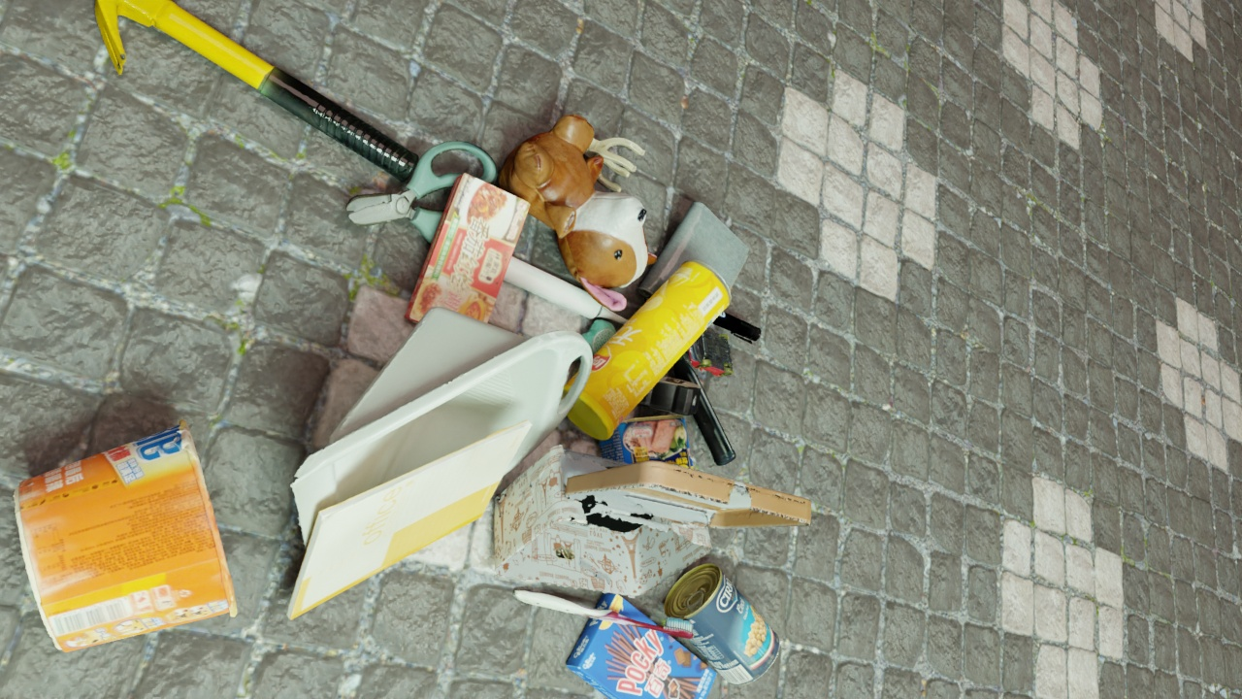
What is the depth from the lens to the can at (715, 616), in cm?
94.9
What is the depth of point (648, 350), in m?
0.894
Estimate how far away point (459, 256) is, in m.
0.859
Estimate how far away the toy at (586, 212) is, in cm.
94.3
